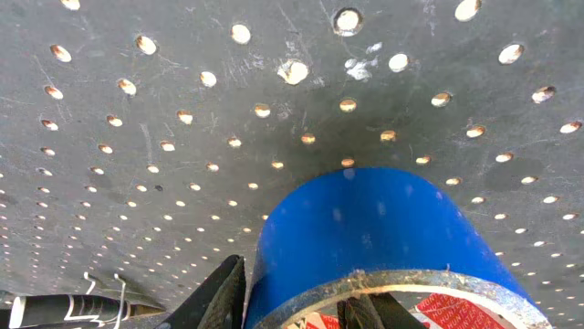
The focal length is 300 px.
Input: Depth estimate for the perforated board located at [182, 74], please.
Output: Somewhere near 84 mm.
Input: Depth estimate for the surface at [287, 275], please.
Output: Somewhere near 79 mm.
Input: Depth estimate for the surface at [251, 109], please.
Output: Somewhere near 92 mm.
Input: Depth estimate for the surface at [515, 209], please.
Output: Somewhere near 124 mm.
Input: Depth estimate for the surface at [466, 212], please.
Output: Somewhere near 128 mm.
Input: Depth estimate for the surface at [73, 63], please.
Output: Somewhere near 84 mm.
